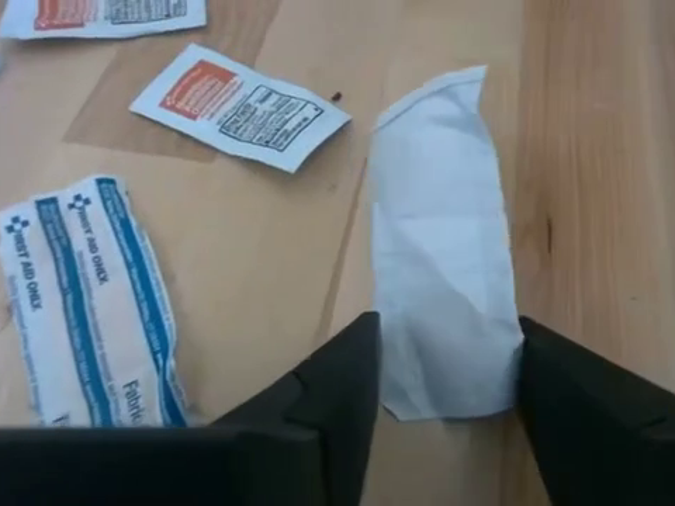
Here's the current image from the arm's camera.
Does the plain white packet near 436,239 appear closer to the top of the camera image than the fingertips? Yes.
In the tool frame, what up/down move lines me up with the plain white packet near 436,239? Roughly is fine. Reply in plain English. In the gripper's own frame, the vertical correction needed to align with the plain white packet near 436,239 is 2 cm up.
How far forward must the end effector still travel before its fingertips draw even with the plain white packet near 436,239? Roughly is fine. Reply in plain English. The fingertips would draw even with the plain white packet near 436,239 after a forward move of 1 cm.
